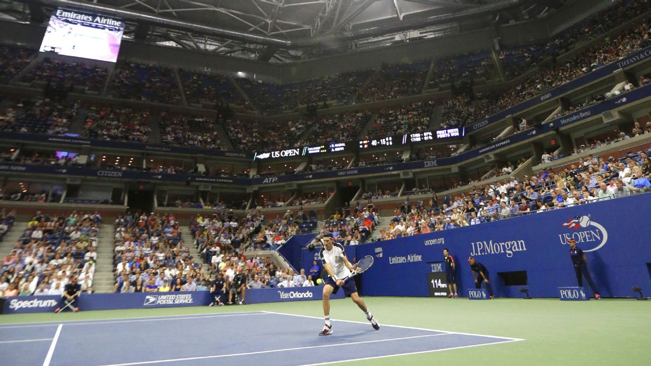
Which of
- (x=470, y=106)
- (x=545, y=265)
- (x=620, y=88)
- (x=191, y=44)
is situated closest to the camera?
(x=545, y=265)

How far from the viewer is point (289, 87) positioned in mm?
53719

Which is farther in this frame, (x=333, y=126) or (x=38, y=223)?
(x=333, y=126)

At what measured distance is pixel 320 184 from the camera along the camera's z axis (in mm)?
40594

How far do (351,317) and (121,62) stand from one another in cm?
4883

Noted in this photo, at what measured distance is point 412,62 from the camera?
50219 millimetres

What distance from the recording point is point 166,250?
24688mm

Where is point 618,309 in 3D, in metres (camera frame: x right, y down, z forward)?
(6.74, 2.90, 8.69)

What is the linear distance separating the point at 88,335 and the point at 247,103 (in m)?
43.4

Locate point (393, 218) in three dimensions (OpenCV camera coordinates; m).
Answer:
(4.79, 2.47, 26.56)

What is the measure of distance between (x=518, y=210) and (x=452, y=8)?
116 ft

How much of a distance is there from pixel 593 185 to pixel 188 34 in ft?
165

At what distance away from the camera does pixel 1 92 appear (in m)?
37.5

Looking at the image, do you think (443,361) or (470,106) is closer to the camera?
(443,361)

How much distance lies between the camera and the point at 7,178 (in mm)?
32969

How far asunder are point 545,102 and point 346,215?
19.3 meters

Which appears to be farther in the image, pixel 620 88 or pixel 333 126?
pixel 333 126

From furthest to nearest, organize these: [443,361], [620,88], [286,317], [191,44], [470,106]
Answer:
[191,44] > [470,106] > [620,88] > [286,317] > [443,361]

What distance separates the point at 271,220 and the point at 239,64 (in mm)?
27751

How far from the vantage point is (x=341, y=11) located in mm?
44406

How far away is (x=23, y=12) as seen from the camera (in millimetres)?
43000

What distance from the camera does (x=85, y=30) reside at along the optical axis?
41.2 metres

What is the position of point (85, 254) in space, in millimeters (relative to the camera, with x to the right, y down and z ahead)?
(-14216, 4257, 22375)
